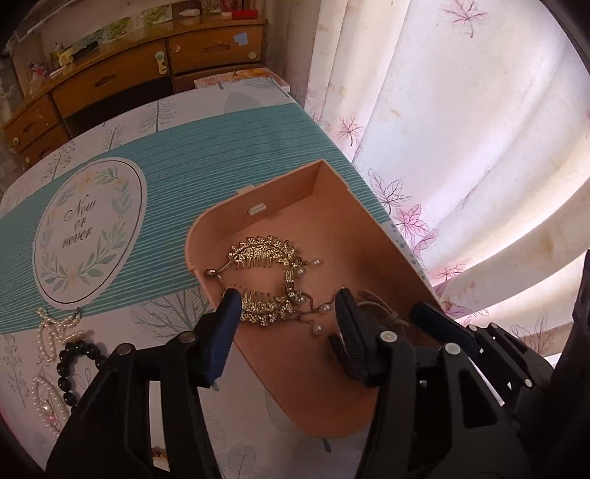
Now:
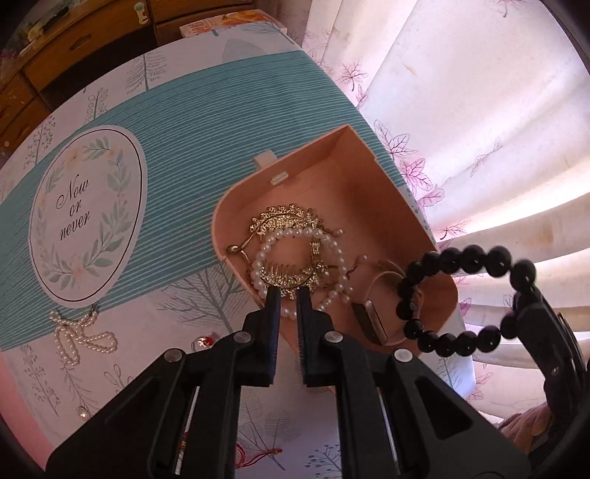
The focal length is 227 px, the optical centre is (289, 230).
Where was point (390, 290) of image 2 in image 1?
hidden
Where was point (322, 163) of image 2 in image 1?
[304, 200]
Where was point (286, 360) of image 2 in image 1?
[255, 392]
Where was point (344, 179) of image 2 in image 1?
[326, 215]
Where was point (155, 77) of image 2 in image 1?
[165, 121]
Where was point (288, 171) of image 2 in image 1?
[266, 202]
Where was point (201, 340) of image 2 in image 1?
hidden
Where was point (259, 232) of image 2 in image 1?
[237, 260]
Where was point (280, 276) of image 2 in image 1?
[253, 303]
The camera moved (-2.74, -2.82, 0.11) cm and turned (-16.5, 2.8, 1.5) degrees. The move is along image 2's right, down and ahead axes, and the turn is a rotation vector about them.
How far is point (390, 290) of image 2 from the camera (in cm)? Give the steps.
Same point in image 1: hidden, so can't triangulate
Estimated depth ≈ 18.1 cm
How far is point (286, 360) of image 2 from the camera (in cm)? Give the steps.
Same point in image 1: (255, 392)
Lens distortion: too large to triangulate
Estimated depth ≈ 16.1 cm
